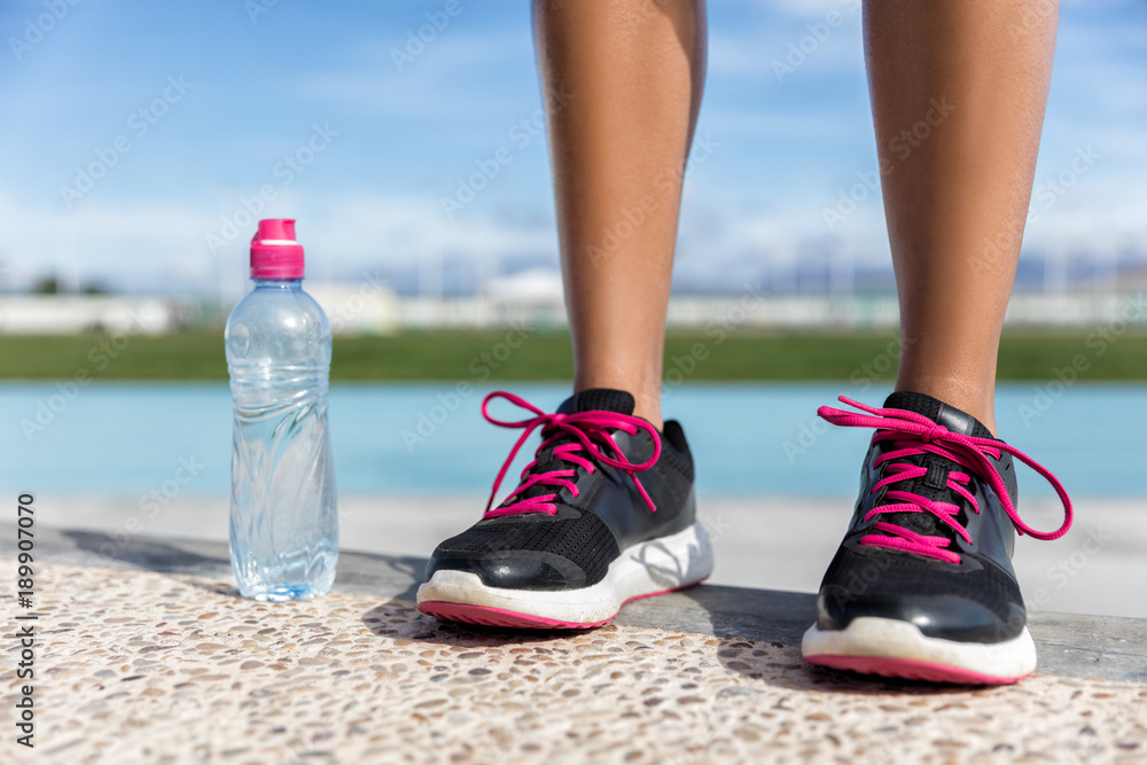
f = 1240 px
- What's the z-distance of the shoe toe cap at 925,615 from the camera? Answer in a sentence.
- I'd say 0.503 metres.
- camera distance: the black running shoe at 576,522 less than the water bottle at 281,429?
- Yes
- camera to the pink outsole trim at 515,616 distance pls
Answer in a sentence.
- Its depth is about 0.566 metres.
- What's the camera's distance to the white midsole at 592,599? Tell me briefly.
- Roughly 0.586 metres.
